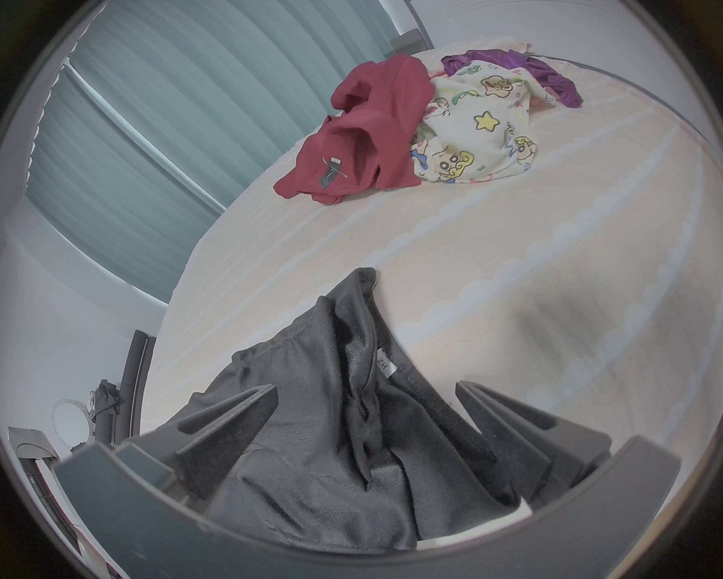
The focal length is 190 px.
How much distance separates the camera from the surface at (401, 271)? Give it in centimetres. 15.9 centimetres.
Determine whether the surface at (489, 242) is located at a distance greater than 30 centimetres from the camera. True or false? False.
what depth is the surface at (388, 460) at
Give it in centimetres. 9.3 centimetres.
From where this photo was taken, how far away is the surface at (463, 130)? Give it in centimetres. 13.0 centimetres.
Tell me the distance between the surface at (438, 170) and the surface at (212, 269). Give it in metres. 0.623 metres.
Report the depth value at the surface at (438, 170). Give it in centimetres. 17.0 centimetres.
